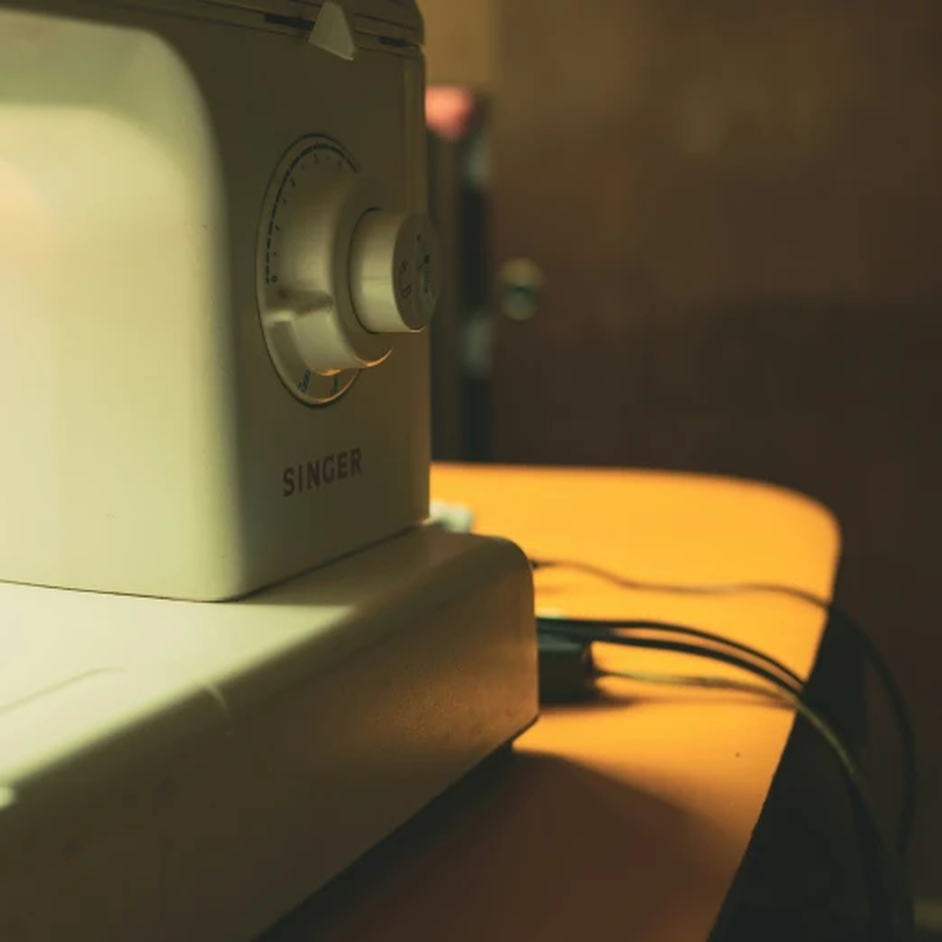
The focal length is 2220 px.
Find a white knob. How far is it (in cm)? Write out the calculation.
Location: (394, 271)
Endpoints: (394, 213), (394, 332)
Span in the image = 332 - 213 = 119 px
Real span ≈ 3.7 cm
Distance = focal length * real span / span in the image = 2220 * 3.7 / 119 = 69.0 cm
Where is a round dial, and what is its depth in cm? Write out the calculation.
Location: (336, 269)
Endpoints: (336, 143), (340, 396)
Span in the image = sqrt((340 - 336)^2 + (396 - 143)^2) = 253 px
Real span ≈ 7.8 cm
Distance = focal length * real span / span in the image = 2220 * 7.8 / 253 = 68.4 cm
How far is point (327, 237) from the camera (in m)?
0.69
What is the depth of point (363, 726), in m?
0.66
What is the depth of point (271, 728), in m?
0.62
